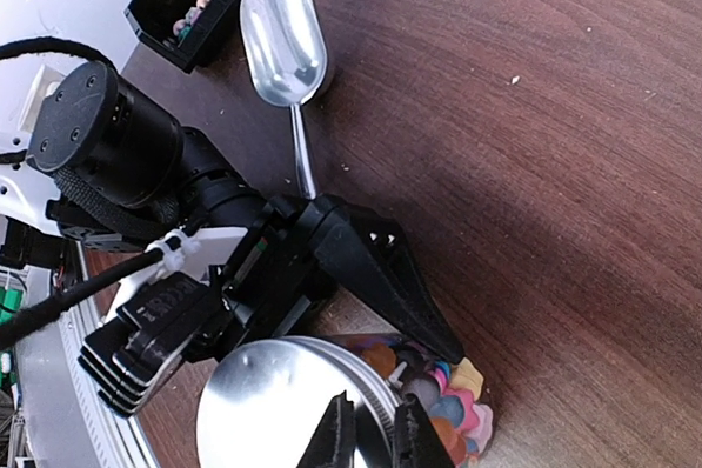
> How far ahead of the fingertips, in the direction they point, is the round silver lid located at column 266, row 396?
Moving straight along its axis, the tool tip reaches the level of the round silver lid located at column 266, row 396 after 1.1 cm.
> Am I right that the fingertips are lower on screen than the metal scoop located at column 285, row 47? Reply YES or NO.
YES.
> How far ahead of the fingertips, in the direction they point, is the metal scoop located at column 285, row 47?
Moving straight along its axis, the tool tip reaches the level of the metal scoop located at column 285, row 47 after 21.4 cm.
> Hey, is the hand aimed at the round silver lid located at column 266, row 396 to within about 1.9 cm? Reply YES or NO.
NO
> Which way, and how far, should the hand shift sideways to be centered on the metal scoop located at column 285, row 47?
The left/right gap between the gripper fingers and the metal scoop located at column 285, row 47 measures 5.9 cm to the left.
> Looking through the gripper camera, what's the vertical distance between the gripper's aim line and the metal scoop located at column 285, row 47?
The up/down move of the end effector in its own frame that lines it up with the metal scoop located at column 285, row 47 is 7.8 cm up.
